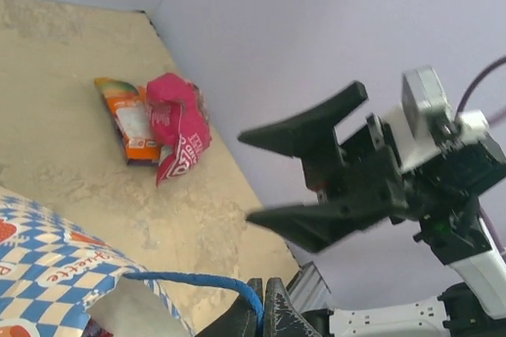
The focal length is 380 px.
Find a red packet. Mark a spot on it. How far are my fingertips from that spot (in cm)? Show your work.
Where the fingertips would meet: pixel (265, 285), depth ≈ 14.8 cm
Red packet: pixel (176, 110), depth ≈ 62.2 cm
Ahead = object depth − fingertip depth = 62.2 − 14.8 = 47.4 cm
Right of the fingertips ≈ -17.3 cm
Down from the fingertips ≈ -20.6 cm
Distance = √(ahead² + right² + down²) = √(47.4² + (-17.3)² + (-20.6)²) = 54.5 cm
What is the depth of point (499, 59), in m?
0.652
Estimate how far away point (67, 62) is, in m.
0.642
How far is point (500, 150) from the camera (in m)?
0.366
